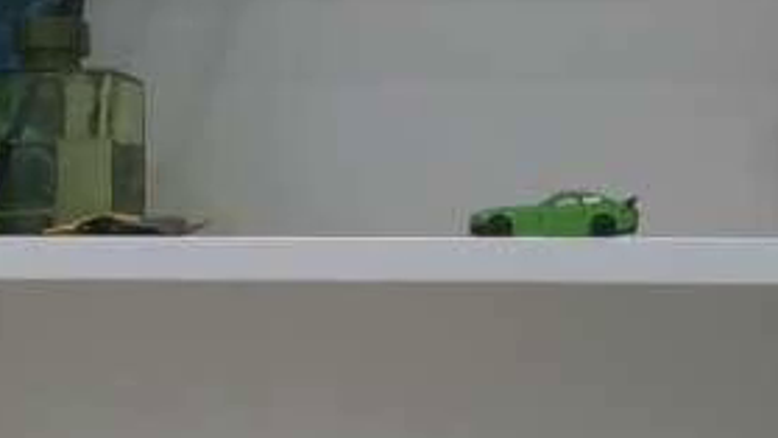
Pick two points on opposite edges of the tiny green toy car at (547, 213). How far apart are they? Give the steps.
True size ≈ 7.9 cm
Edges: (475, 213), (639, 213)
Size in pixels = 639 - 475 = 164 px
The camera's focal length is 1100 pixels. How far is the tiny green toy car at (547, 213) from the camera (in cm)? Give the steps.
Distance from the camera = focal length * true size / size in pixels = 1100 * 7.9 / 164 = 53.0 cm
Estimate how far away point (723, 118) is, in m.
0.656
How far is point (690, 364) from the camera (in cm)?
67.2
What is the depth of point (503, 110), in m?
0.669
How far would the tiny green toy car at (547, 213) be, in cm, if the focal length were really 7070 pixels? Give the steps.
Distance from the camera = focal length * true size / size in pixels = 7070 * 7.9 / 164 = 340.6 cm
